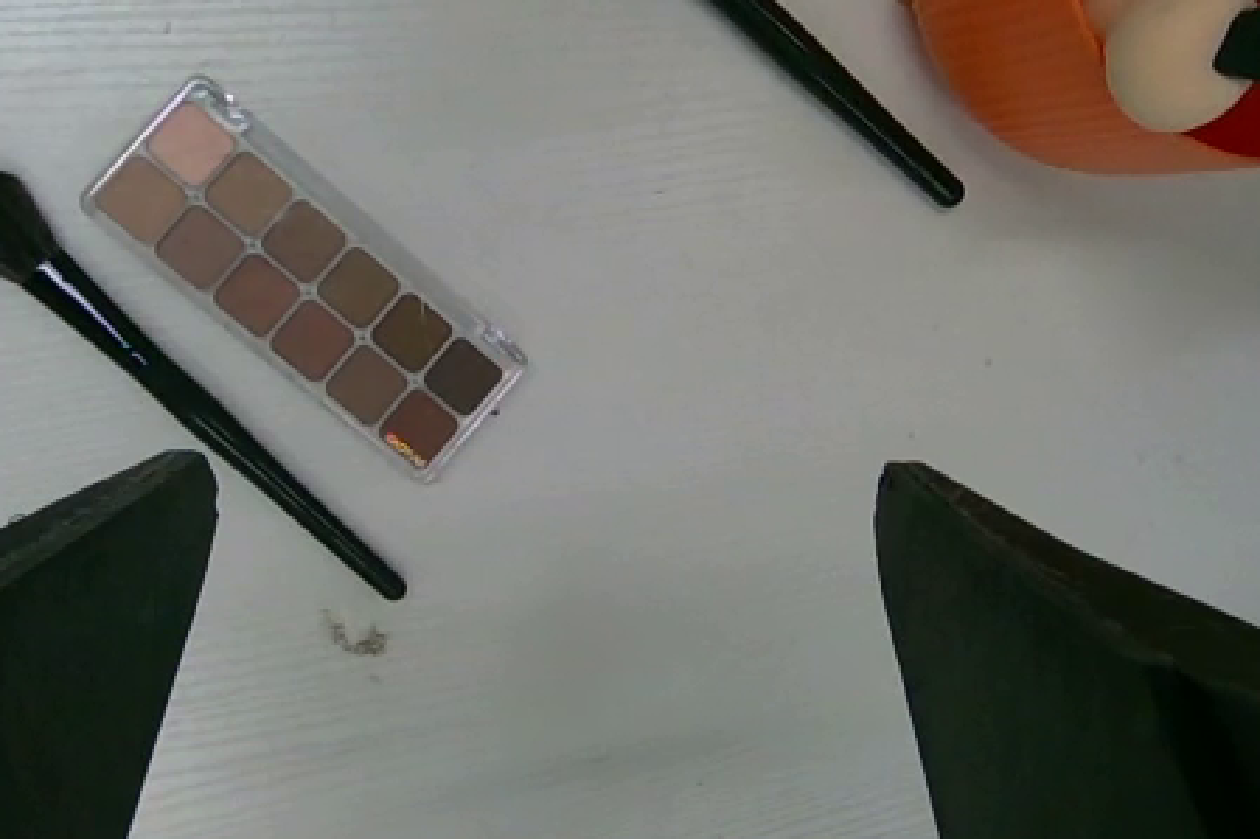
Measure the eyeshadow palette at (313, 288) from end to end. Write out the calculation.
Actual size ≈ 13.0 cm
Edge pixels: (138, 135), (474, 429)
Size in pixels = sqrt((474 - 138)^2 + (429 - 135)^2) = 446 px
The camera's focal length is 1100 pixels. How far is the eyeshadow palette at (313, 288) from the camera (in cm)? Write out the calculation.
Distance from the camera = focal length * actual size / size in pixels = 1100 * 13.0 / 446 = 32.1 cm
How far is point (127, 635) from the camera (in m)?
0.123
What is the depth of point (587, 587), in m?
0.359
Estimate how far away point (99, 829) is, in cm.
11.6
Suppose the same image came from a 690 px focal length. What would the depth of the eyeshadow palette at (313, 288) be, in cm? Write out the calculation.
Distance from the camera = focal length * actual size / size in pixels = 690 * 13.0 / 446 = 20.1 cm
